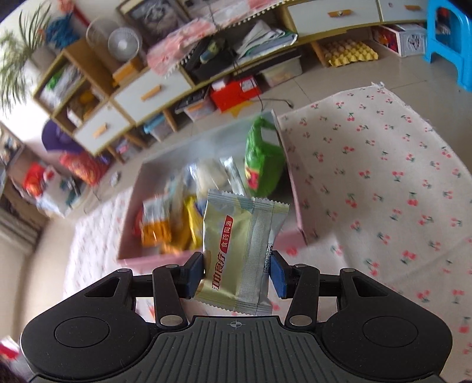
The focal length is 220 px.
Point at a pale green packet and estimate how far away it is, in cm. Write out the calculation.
Location: (240, 250)
Edges: (227, 310), (249, 198)
Size in the image = √((249 − 227)² + (310 − 198)²) = 114 px
Actual size ≈ 7.1 cm
Distance = focal length × actual size / size in the image = 220 × 7.1 / 114 = 13.7 cm
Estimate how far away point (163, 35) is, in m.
0.88
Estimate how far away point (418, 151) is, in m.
0.20
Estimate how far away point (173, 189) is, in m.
0.33
